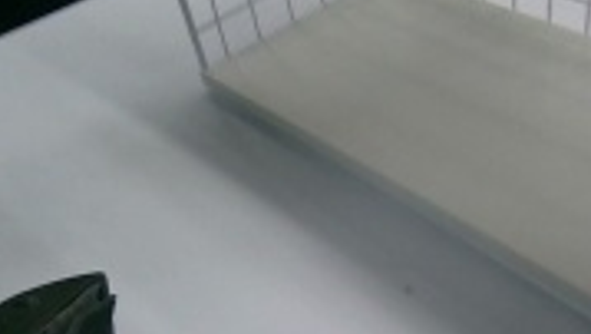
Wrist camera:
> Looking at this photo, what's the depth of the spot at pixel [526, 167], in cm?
31.2
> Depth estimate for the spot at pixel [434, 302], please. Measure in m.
0.282
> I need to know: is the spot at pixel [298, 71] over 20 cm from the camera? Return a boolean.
True
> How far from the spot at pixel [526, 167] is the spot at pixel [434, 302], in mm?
78
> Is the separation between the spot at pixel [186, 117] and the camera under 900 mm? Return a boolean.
True
